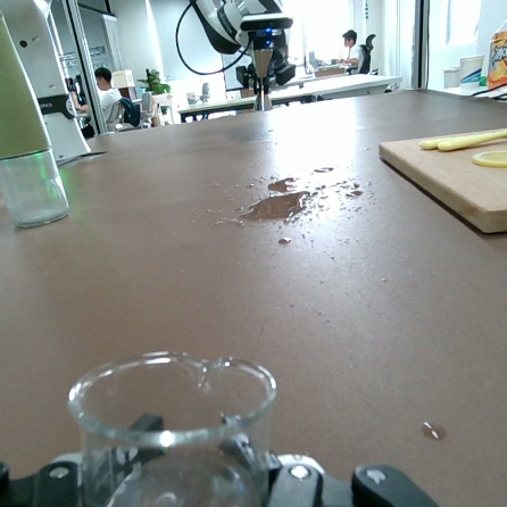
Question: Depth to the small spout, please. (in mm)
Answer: About 188 millimeters

